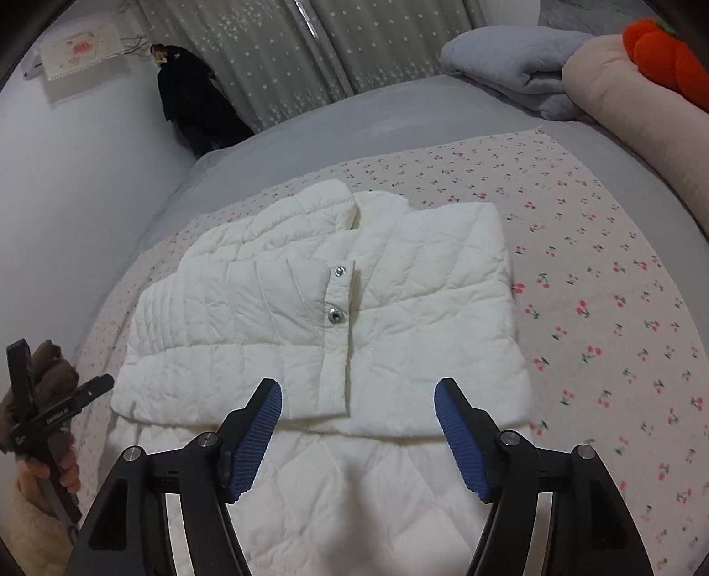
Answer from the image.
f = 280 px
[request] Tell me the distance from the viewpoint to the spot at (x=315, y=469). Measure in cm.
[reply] 15.9
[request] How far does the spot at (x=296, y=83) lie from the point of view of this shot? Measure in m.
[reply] 1.734
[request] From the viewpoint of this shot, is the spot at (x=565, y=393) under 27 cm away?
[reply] yes
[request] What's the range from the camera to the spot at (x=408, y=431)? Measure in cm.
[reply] 14.9
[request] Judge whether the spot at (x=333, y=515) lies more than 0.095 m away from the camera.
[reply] yes
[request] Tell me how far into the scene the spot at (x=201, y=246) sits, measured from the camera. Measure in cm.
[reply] 37.7
